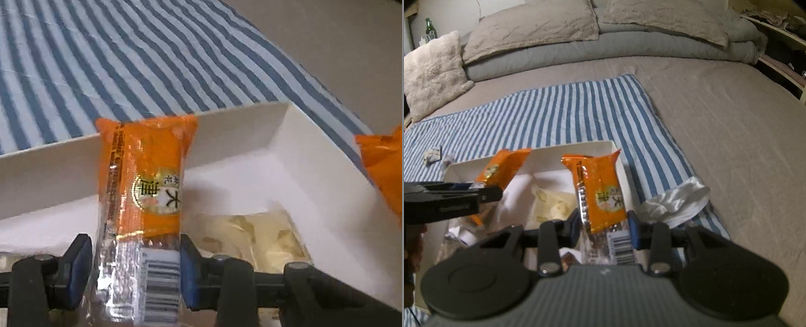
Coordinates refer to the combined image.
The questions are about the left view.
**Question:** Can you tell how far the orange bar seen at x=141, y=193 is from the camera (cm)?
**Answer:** 13.8 cm, roughly.

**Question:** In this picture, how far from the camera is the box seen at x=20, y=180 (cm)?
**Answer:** The box seen at x=20, y=180 sits about 18.4 cm away.

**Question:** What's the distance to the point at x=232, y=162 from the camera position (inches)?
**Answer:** About 11.4 in.

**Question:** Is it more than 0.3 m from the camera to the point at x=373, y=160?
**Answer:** No

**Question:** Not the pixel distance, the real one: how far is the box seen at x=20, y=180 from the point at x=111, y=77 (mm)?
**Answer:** Straight line: 168 mm.

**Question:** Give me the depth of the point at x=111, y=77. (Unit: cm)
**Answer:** Roughly 32.2 cm.

